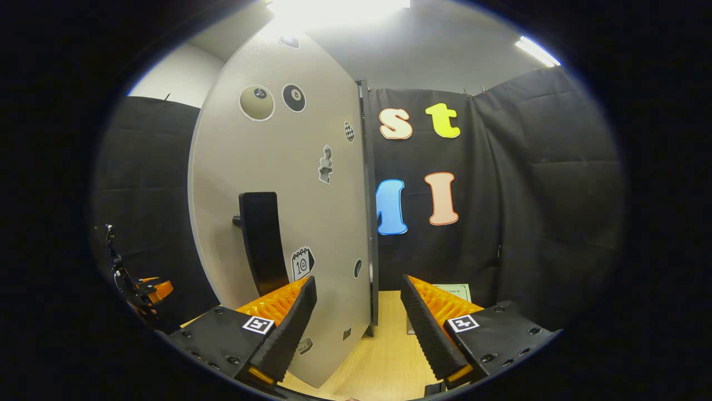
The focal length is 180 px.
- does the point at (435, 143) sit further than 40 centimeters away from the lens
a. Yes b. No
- a.
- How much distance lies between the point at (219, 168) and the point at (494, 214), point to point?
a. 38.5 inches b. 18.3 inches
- a.
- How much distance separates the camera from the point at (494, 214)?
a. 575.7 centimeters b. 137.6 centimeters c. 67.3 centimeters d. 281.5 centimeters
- c.
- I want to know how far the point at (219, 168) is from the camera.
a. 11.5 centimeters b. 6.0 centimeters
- a.
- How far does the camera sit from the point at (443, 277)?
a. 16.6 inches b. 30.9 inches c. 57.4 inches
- b.
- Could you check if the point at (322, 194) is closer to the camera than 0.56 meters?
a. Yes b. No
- a.
